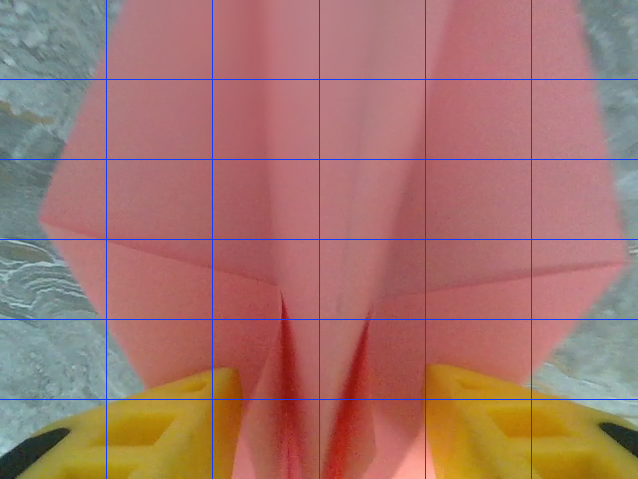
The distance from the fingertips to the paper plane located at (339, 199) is 4.5 cm.
